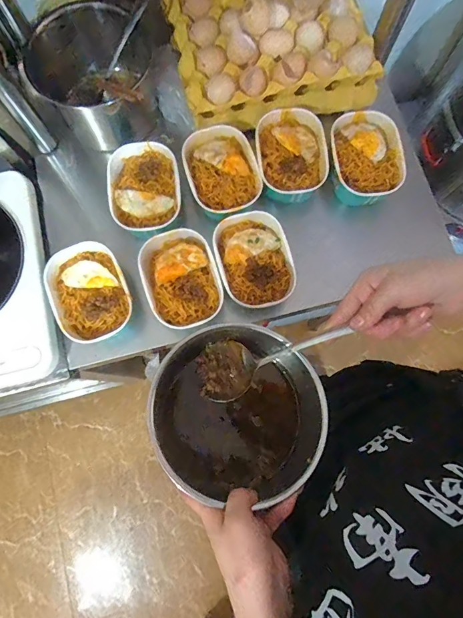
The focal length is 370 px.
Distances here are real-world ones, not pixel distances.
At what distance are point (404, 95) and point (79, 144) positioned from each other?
0.917 m

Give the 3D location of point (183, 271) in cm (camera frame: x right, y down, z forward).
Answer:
(-6.5, -5.2, 51.2)

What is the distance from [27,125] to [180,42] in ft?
0.825

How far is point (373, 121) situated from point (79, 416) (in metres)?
1.135

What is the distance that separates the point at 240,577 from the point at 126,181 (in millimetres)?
491

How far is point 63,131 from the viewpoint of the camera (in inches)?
22.87

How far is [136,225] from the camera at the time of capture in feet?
1.783

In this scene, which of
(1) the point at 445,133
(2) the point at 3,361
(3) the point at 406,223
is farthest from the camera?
(1) the point at 445,133

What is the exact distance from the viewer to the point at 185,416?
0.424 metres

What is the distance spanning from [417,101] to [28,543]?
5.586 feet

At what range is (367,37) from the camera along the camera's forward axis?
0.523m

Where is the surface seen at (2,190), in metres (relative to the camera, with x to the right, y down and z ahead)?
(-0.331, -0.171, 0.541)

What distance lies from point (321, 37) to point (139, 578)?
4.520 ft

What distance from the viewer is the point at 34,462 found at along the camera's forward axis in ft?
3.869

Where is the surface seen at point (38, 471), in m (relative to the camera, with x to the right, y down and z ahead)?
(-0.607, 0.511, 1.176)

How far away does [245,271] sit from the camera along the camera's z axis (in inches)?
20.43

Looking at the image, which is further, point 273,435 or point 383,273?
point 273,435

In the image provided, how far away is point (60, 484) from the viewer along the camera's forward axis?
1172mm

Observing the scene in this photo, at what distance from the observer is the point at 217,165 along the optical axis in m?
0.545

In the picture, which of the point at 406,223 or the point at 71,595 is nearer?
the point at 406,223

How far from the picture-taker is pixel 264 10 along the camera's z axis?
49.7 cm

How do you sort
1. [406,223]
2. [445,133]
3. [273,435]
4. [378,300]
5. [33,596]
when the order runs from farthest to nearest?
[33,596] → [445,133] → [406,223] → [273,435] → [378,300]
